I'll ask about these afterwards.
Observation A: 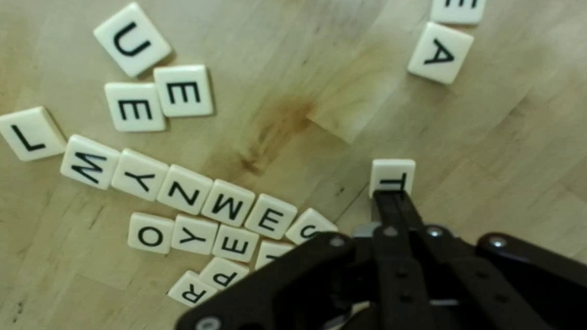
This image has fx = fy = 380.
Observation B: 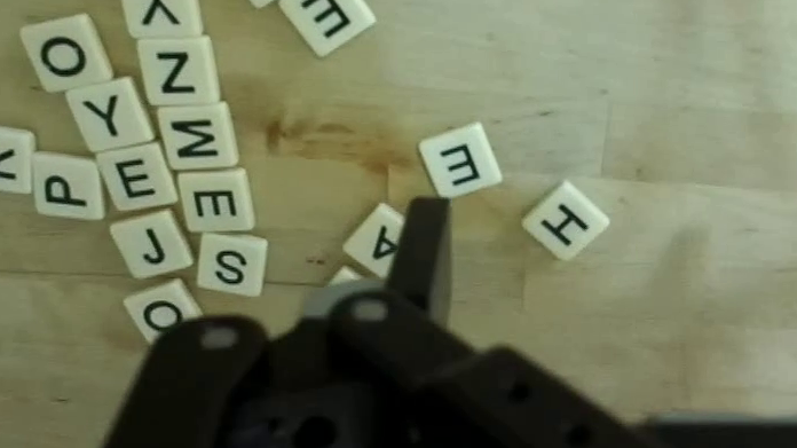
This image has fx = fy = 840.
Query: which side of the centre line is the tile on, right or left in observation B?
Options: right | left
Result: left
